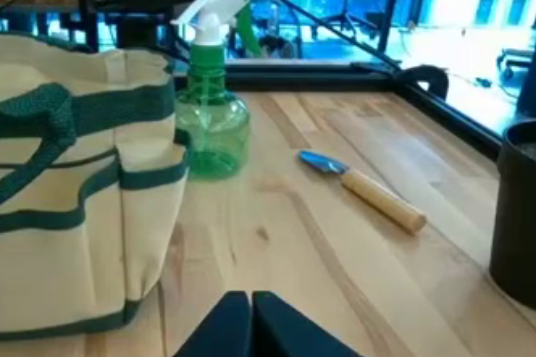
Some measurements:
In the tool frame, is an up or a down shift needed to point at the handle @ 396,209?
Move the gripper down.
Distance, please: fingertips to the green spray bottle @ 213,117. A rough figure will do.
The green spray bottle @ 213,117 is 0.38m away.
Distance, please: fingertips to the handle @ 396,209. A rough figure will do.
The handle @ 396,209 is 0.35m away.
